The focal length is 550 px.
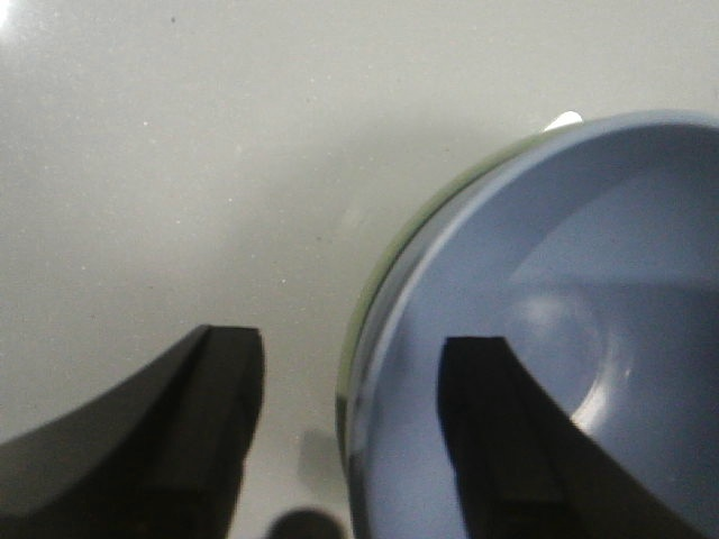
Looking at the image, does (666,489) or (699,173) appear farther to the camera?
(666,489)

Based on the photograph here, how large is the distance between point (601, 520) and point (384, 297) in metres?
0.074

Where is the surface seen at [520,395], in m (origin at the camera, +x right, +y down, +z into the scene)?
(0.027, 0.025, 0.093)

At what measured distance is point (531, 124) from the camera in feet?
0.598

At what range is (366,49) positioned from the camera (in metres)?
0.175

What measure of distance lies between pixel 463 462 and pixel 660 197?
0.097 m

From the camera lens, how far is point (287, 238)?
0.181 meters

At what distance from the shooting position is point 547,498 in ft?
0.239

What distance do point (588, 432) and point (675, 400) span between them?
0.028 meters

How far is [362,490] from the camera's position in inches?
4.56

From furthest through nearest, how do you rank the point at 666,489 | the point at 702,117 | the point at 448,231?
the point at 702,117
the point at 666,489
the point at 448,231

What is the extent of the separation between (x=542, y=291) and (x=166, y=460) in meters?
0.123

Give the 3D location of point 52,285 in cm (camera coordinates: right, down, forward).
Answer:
(-9.8, 1.3, 17.7)

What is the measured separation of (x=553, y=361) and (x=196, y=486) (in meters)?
0.130

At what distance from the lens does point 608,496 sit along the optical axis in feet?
0.238

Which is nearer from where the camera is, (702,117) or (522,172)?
(522,172)

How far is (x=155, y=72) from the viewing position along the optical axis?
0.560 feet

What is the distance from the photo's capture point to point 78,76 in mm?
169

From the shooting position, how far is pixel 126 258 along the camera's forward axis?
0.177 metres

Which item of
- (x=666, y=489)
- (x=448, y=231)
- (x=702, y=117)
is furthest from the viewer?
(x=702, y=117)

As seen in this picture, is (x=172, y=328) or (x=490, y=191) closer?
(x=490, y=191)

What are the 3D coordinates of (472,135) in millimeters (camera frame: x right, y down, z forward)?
(37, -36, 181)

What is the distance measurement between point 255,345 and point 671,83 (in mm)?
163
